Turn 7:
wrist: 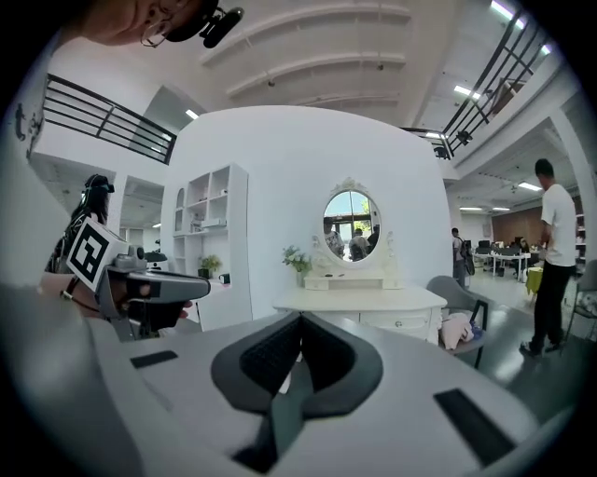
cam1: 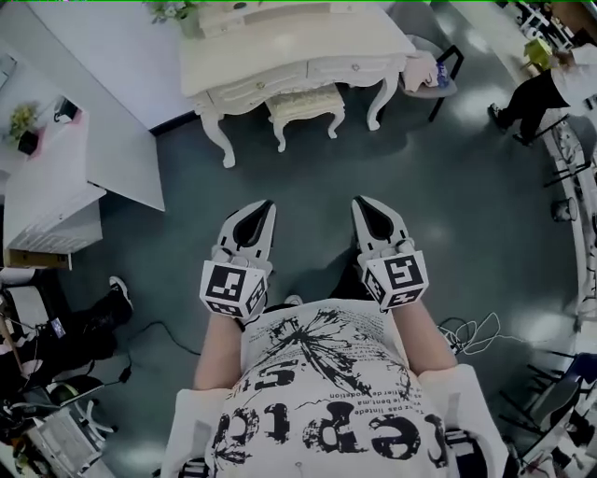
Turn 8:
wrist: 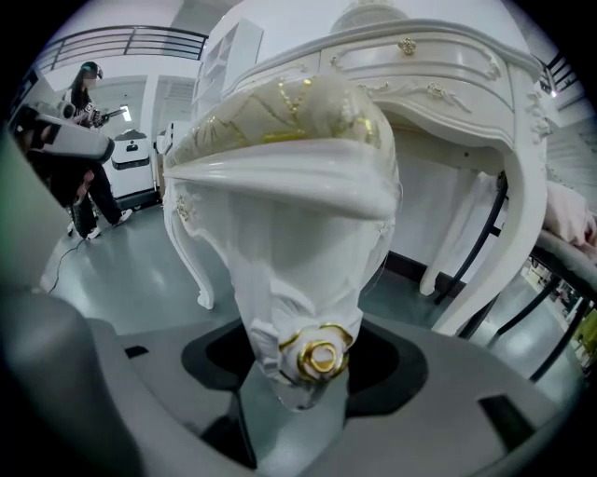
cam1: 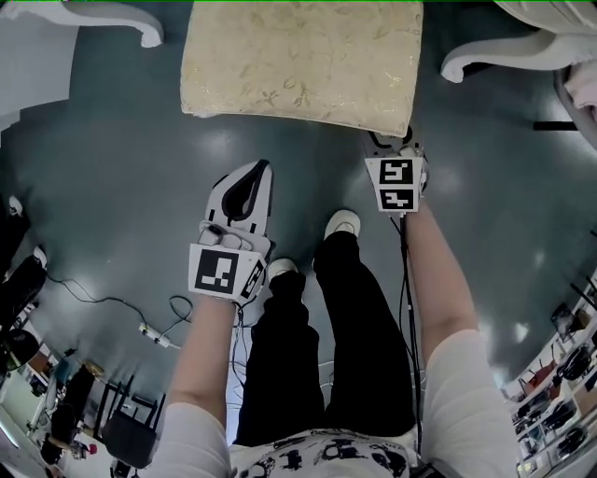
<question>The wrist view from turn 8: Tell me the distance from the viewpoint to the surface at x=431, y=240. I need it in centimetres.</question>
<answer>48.0 centimeters</answer>
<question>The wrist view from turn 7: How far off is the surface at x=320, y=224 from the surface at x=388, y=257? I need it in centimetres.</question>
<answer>57.8 centimeters</answer>
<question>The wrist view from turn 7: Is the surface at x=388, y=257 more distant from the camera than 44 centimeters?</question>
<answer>yes</answer>
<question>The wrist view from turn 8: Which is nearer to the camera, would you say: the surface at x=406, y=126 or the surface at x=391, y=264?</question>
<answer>the surface at x=406, y=126</answer>
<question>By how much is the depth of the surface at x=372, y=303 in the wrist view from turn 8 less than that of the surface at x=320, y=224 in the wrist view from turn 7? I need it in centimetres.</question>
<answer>62.9 centimeters</answer>
